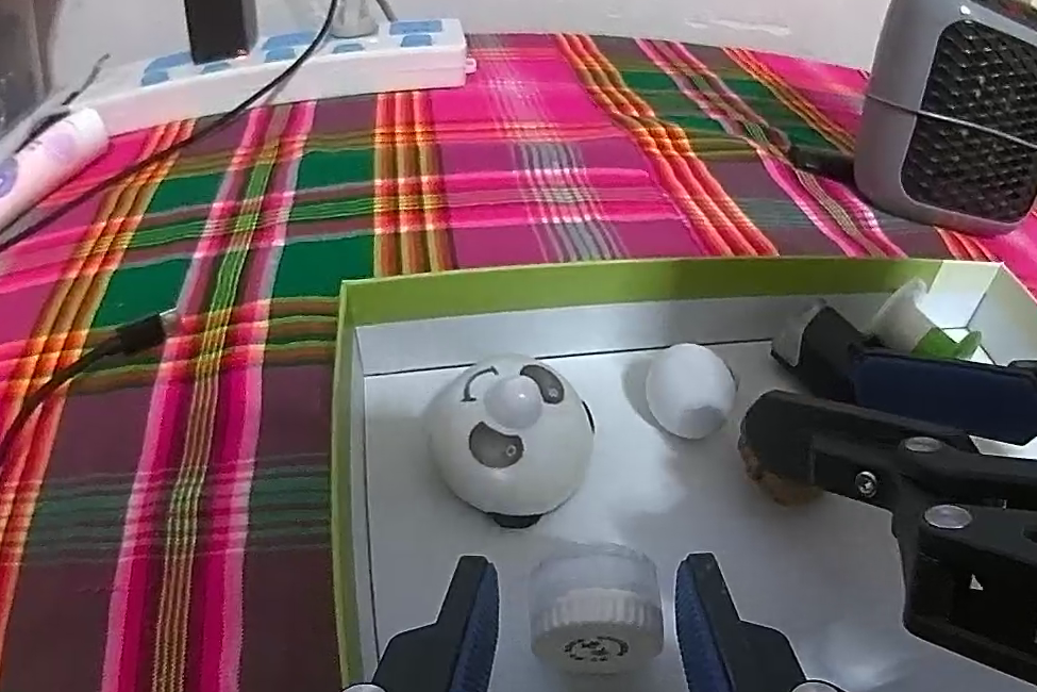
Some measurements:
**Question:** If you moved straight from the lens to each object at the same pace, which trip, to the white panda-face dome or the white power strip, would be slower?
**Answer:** the white power strip

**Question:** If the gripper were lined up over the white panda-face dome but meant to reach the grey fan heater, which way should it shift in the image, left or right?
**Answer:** right

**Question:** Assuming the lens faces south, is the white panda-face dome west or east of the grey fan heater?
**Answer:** east

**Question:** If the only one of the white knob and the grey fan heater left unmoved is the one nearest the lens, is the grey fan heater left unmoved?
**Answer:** no

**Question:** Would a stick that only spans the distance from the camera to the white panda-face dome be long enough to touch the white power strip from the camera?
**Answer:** no

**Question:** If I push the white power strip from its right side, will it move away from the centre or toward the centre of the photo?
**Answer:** away from the centre

